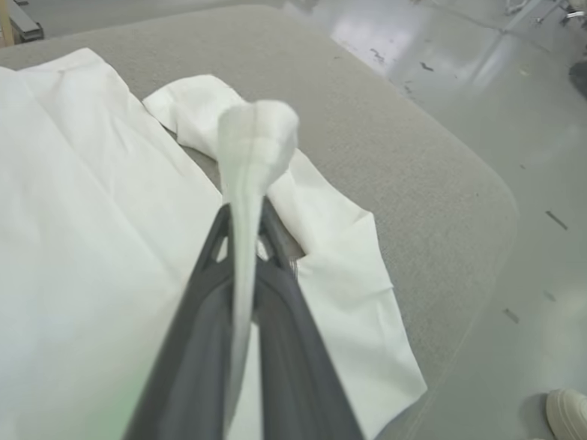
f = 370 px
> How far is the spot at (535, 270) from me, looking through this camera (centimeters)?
Around 97 centimeters.
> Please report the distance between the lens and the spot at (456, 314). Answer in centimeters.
Looks like 34 centimeters.
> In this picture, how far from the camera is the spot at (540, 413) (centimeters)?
The depth is 76 centimeters.
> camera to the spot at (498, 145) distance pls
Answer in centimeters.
I'd say 124 centimeters.
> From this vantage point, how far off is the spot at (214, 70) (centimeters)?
38 centimeters, roughly.
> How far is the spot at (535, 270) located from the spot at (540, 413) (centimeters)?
34 centimeters or so.
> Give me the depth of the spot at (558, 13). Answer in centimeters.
It's about 239 centimeters away.
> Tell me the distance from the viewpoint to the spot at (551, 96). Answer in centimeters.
Maybe 161 centimeters.
